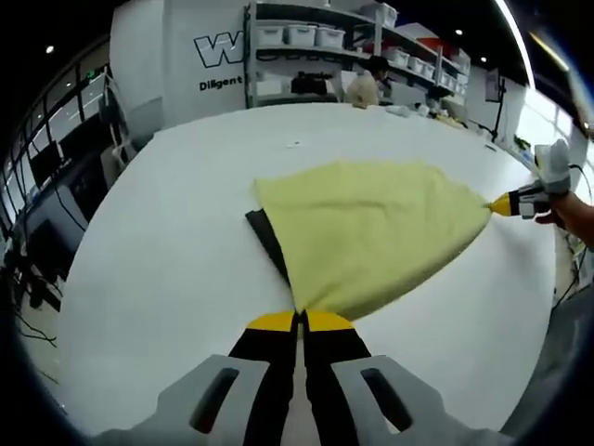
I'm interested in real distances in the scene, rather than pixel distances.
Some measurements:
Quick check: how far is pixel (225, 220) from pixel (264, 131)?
About 36.1 cm
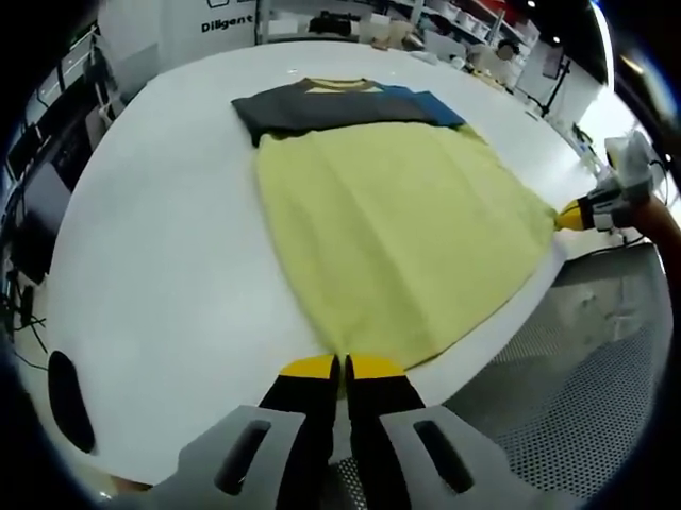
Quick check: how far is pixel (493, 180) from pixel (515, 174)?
About 9.0 cm
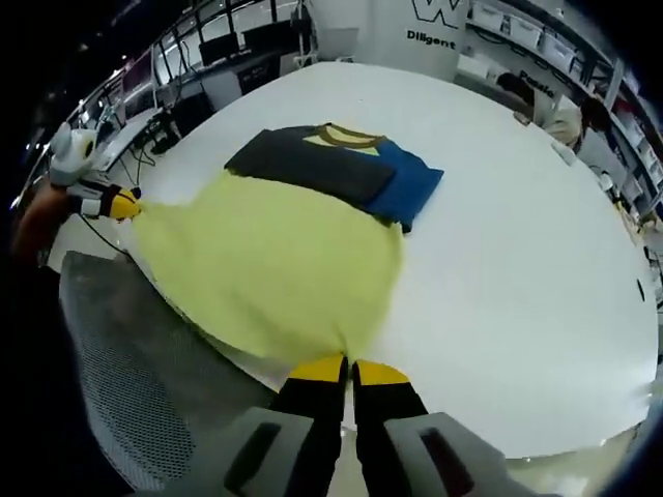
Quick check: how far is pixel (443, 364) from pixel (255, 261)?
About 22.8 cm
